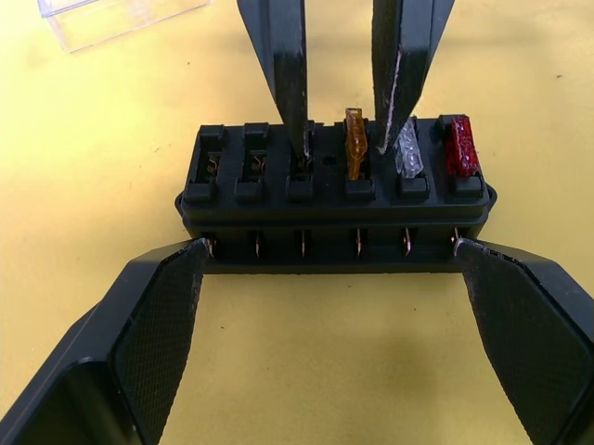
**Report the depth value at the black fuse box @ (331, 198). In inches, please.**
4.2 inches.

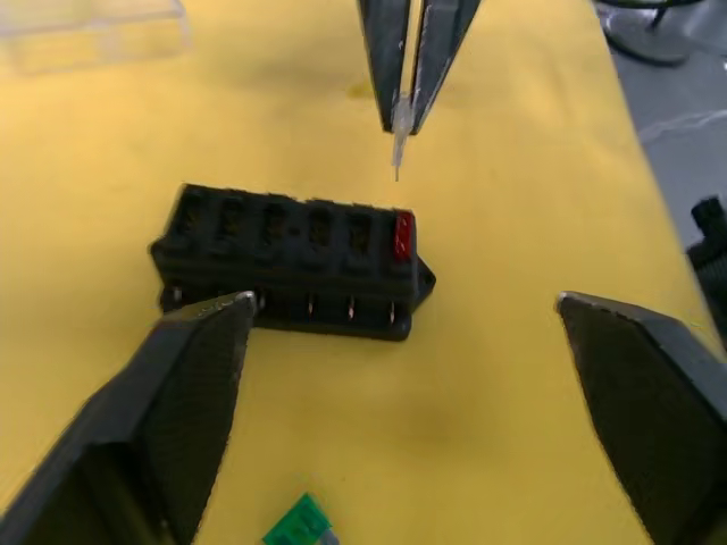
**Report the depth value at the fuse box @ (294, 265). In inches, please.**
5.9 inches.

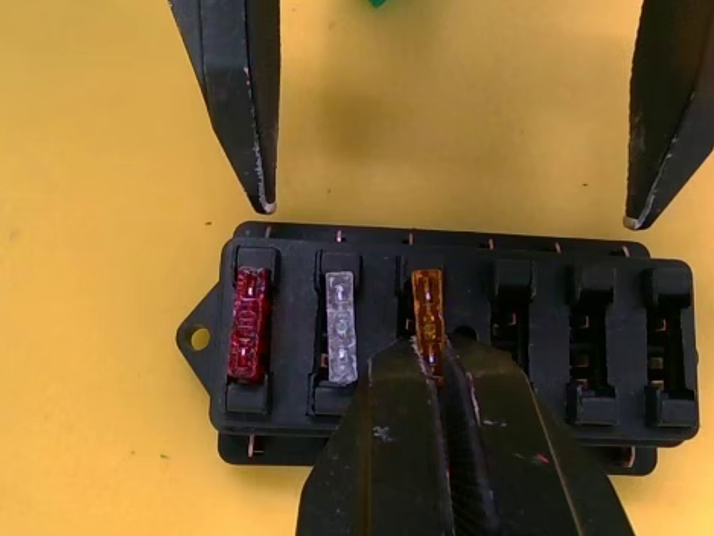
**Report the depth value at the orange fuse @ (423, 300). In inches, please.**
4.1 inches.

